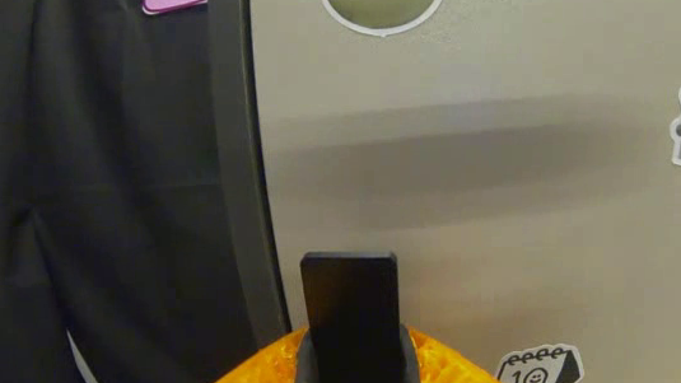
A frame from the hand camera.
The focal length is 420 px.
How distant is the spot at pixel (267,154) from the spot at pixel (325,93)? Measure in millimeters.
about 33 mm
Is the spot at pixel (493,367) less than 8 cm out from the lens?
no
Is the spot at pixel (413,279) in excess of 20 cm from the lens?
no
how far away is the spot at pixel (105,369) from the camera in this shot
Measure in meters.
about 0.812 m
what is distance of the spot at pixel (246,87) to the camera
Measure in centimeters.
about 14.3 cm
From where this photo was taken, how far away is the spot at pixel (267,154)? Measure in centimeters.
about 14.6 cm
